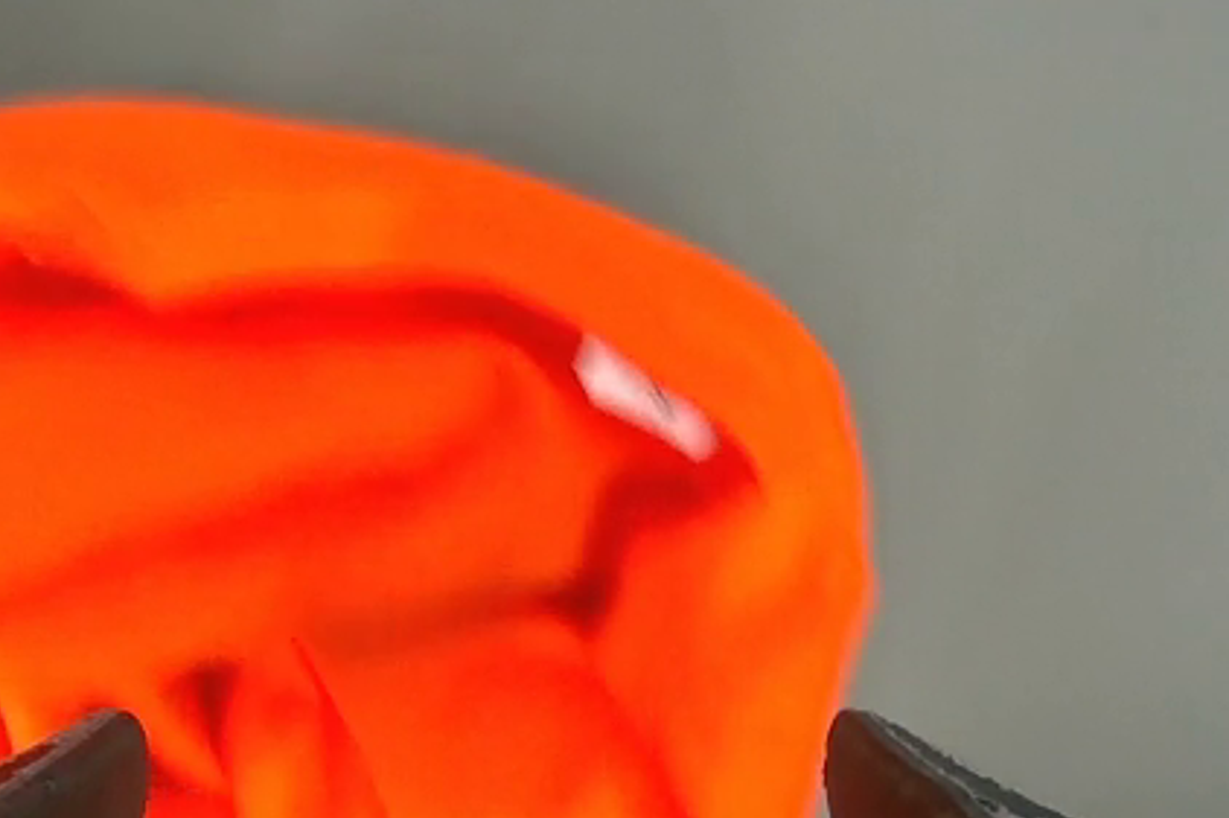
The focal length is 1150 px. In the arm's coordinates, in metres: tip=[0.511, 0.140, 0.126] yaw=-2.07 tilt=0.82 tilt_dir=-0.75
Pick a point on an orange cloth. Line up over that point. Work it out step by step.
Orange cloth: pixel (251, 435)
Spot straight below the gripper: (402, 658)
Offset right in the image ~ -0.026 m
Offset up in the image ~ 0.040 m
Image right, in the arm's axes = (cos(yaw), sin(yaw)) = (cos(-2.07), sin(-2.07)) = (-0.479, -0.878)
Image up, in the arm's axes = (-sin(yaw), cos(yaw)) = (0.878, -0.479)
Move = offset right * image right + offset up * image up = -0.026 * (-0.479, -0.878) + 0.040 * (0.878, -0.479) = (0.048, 0.004) m
Goal = tip + move = (0.511, 0.140) + (0.048, 0.004) = (0.559, 0.144) m
Distance to move = sqrt(0.048**2 + 0.004**2) = 0.048 m
Lined up before moving (within 0.02 m)? 0.048 >= 0.02, so no
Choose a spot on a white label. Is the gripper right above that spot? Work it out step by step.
White label: pixel (613, 379)
Spot straight below the gripper: (402, 658)
Offset right in the image ~ 0.036 m
Offset up in the image ~ 0.051 m
Image right, in the arm's axes = (cos(yaw), sin(yaw)) = (cos(-2.07), sin(-2.07)) = (-0.479, -0.878)
Image up, in the arm's axes = (-sin(yaw), cos(yaw)) = (0.878, -0.479)
Move = offset right * image right + offset up * image up = 0.036 * (-0.479, -0.878) + 0.051 * (0.878, -0.479) = (0.028, -0.056) m
Goal = tip + move = (0.511, 0.140) + (0.028, -0.056) = (0.539, 0.084) m
Distance to move = sqrt(0.028**2 + (-0.056)**2) = 0.063 m
Lined up (within 0.02 m)? 0.063 >= 0.02, so no
